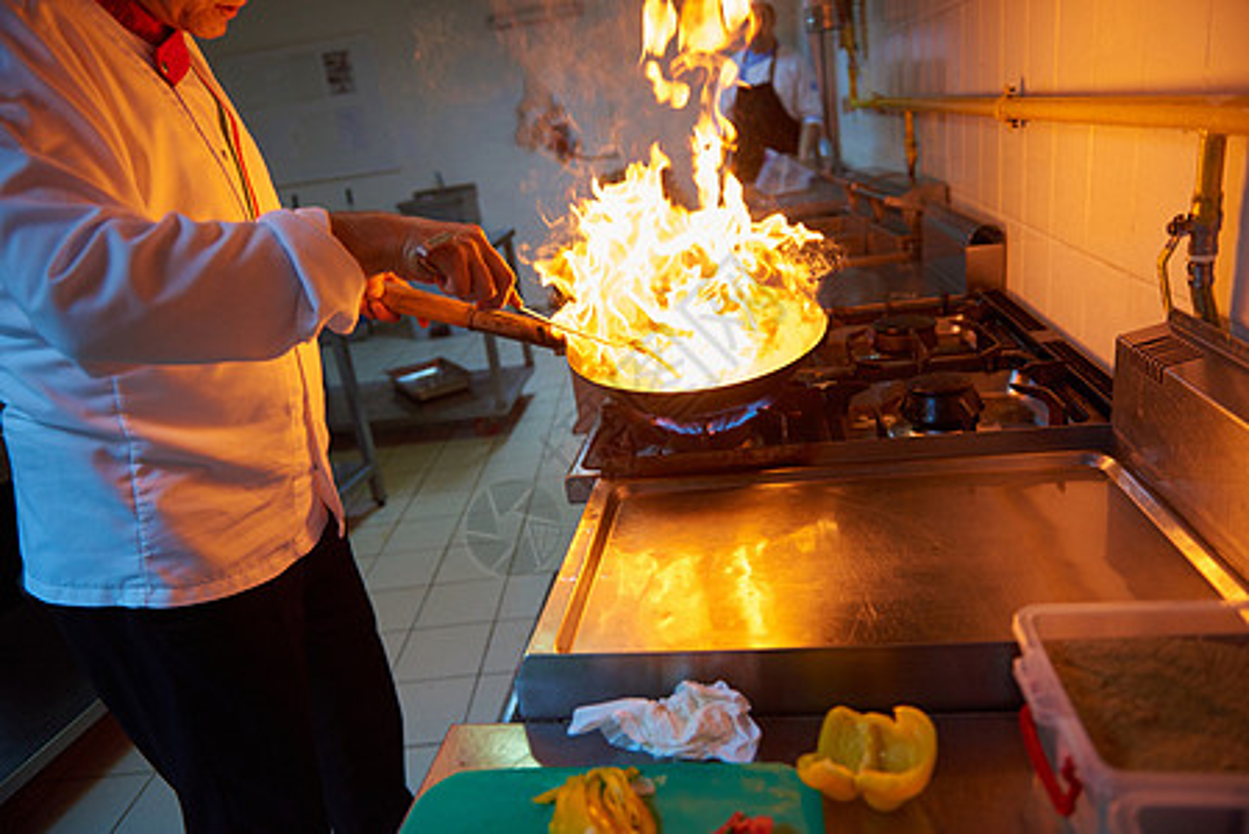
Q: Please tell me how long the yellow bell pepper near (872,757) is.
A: Somewhere around 0.099 m.
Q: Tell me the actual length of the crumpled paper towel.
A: around 0.143 m
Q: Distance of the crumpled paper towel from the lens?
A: About 0.838 m.
